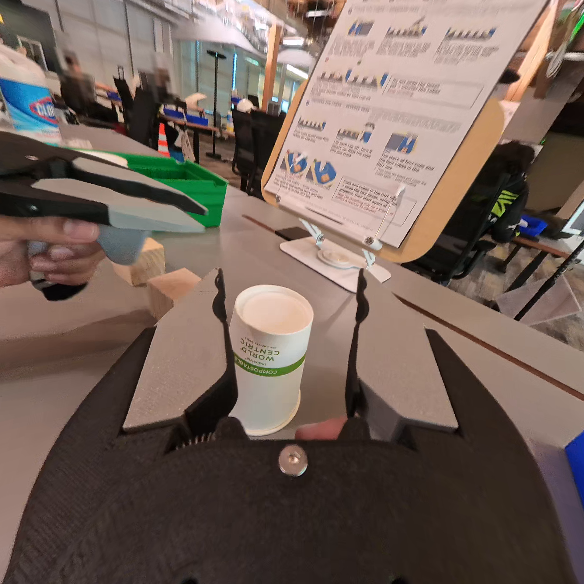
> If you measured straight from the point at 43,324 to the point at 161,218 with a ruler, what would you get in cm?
20.7 cm
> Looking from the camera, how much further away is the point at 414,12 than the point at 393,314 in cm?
26.5 cm
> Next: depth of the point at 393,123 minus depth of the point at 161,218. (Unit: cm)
18.3 cm
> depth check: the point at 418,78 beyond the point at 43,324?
Yes
